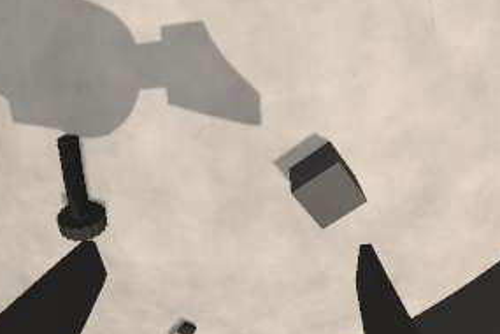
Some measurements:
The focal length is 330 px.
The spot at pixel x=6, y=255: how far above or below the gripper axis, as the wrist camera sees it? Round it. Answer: 11 cm down
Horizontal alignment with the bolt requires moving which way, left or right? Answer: left
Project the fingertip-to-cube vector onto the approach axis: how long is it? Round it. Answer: 8 cm
